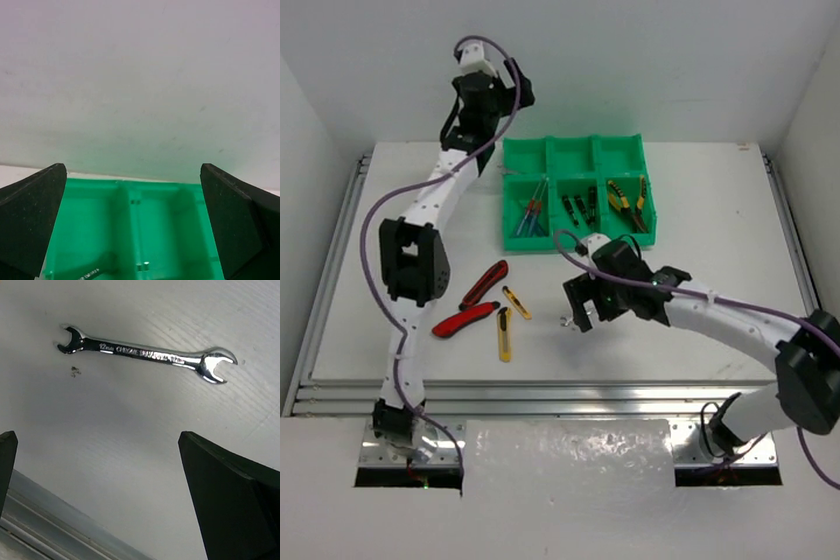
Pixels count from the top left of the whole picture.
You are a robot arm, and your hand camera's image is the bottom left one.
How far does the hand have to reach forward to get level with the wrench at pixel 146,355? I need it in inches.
about 3.6 inches

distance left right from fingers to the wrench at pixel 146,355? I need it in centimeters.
right: 4.1 centimeters

